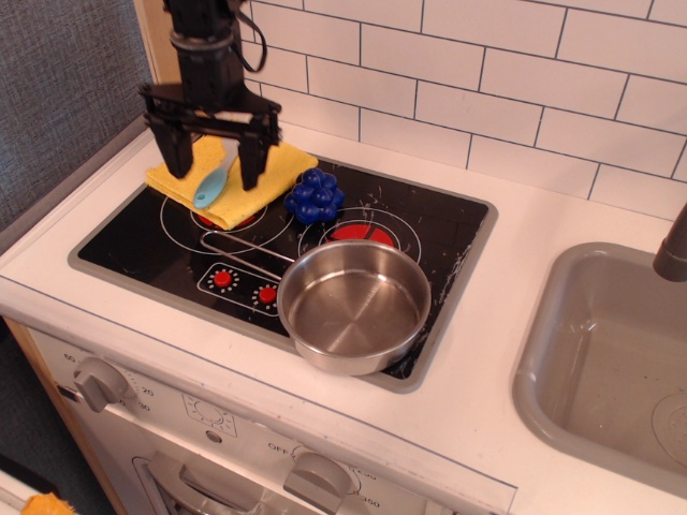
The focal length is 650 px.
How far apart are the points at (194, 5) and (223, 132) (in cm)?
9.1
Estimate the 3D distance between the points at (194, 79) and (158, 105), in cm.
4.6
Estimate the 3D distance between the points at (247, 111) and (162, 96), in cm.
6.2
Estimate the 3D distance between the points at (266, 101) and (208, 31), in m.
0.06
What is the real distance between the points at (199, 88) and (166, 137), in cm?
4.9
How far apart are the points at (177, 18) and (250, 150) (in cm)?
9.7
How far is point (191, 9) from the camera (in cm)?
39.8
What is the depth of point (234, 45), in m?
0.44
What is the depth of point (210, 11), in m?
0.40
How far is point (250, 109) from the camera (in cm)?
44.0
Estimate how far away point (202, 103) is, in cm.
44.1
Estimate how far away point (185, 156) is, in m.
0.49
